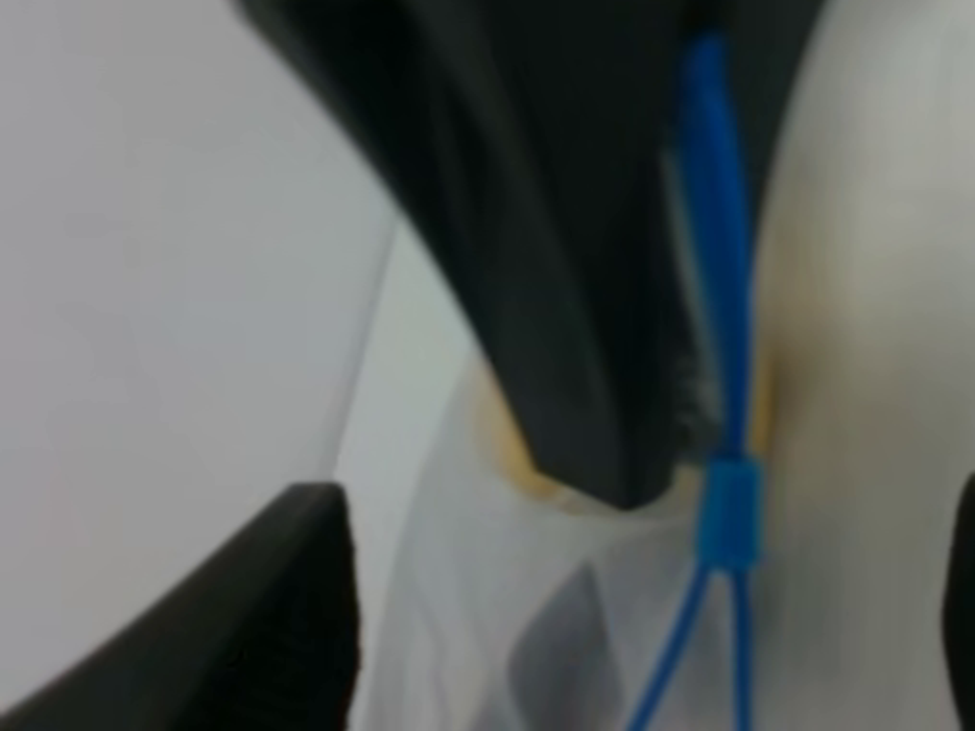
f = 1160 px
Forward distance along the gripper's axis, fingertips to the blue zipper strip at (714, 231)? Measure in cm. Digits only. 1.4
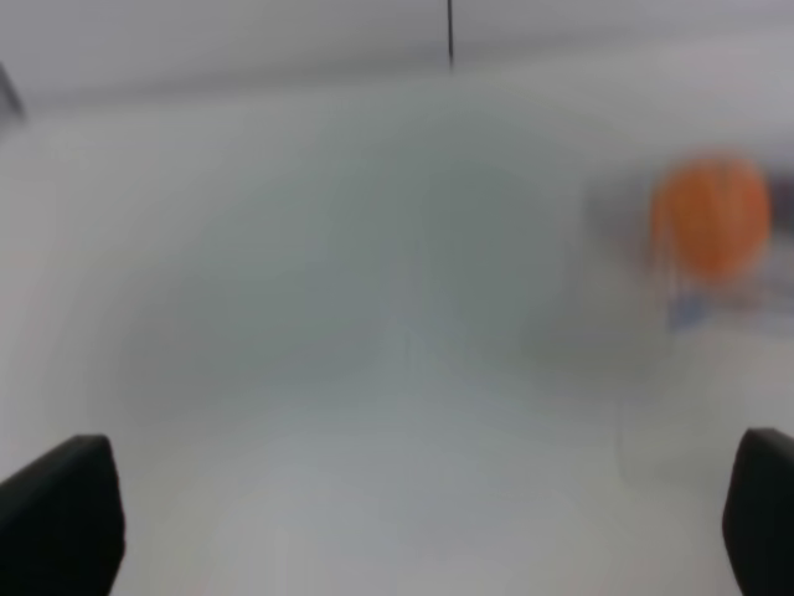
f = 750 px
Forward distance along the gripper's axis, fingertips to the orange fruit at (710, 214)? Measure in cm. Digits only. 33.6
